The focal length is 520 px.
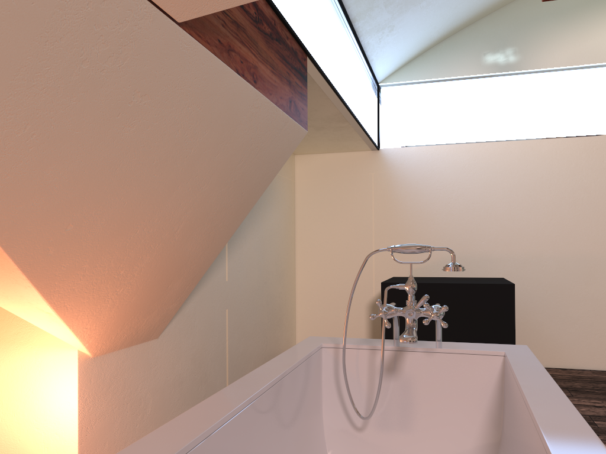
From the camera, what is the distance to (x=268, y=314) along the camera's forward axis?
427cm

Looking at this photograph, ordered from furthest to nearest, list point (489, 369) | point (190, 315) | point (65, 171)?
point (190, 315) > point (489, 369) > point (65, 171)

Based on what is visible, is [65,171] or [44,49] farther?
[65,171]

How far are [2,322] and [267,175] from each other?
1288mm

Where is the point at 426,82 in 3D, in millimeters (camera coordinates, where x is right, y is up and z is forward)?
(1113, 1494, 4728)

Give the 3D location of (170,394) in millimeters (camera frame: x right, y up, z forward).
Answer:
(-706, -780, 2788)

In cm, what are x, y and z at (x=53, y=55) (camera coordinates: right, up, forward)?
(-51, 39, 107)

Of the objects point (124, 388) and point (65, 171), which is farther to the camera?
point (124, 388)

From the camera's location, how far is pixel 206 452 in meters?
1.01

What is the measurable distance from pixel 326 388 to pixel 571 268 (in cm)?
326

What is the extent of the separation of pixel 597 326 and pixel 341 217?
7.60 feet

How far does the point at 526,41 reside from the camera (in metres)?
4.50

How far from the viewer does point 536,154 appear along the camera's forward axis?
4424 mm

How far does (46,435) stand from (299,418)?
1201 mm

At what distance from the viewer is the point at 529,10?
4509 millimetres

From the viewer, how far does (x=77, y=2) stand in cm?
104

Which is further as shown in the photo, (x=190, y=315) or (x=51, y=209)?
(x=190, y=315)

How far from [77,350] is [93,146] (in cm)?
108

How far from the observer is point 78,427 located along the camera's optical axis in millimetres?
2113

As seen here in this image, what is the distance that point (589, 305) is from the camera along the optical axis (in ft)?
14.1

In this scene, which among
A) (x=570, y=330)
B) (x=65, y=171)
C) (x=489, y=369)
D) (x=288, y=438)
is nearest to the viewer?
(x=65, y=171)

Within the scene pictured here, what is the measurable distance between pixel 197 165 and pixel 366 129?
2.80 meters

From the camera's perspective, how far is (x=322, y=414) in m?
1.87
